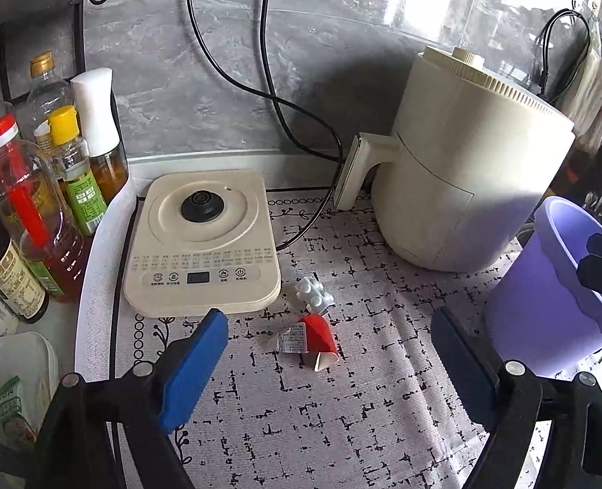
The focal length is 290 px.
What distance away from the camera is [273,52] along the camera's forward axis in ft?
1.015

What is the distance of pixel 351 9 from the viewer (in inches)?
10.86

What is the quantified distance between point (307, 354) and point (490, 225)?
0.254 m

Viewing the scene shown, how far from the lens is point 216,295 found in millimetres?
271

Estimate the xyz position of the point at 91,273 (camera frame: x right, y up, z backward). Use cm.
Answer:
(-23.4, -3.4, -25.4)

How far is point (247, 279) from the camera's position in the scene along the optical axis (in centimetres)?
28.7

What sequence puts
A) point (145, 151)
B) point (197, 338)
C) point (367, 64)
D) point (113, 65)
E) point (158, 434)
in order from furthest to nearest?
1. point (145, 151)
2. point (367, 64)
3. point (113, 65)
4. point (197, 338)
5. point (158, 434)

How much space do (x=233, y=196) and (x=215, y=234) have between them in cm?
7.2

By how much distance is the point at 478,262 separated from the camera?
0.337 m

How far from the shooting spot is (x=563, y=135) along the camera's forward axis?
0.630ft

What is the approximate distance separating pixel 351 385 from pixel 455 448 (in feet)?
0.435

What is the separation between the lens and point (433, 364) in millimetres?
267

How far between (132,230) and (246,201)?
0.554ft

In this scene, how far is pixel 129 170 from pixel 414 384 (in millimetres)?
454

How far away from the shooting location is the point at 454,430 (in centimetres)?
21.5

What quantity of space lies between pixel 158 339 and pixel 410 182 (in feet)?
1.060

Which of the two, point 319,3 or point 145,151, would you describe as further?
point 145,151

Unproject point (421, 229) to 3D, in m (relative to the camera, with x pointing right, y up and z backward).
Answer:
(0.140, 0.017, -0.315)

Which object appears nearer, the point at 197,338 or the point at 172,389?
the point at 172,389

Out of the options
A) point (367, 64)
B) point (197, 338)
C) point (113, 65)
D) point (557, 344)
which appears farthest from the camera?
point (367, 64)

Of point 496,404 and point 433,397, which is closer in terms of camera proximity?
point 496,404

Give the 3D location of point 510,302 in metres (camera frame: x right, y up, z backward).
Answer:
(0.231, -0.068, -0.253)

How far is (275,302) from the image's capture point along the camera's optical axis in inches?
12.04
